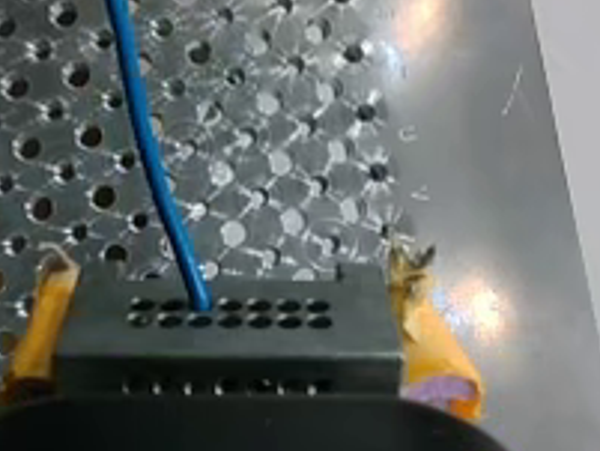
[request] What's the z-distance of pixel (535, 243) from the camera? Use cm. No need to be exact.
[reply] 31
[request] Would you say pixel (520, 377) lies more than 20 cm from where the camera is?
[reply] Yes.
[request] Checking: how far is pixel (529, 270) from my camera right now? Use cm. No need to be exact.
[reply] 31
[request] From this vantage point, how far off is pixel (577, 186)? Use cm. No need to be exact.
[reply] 32
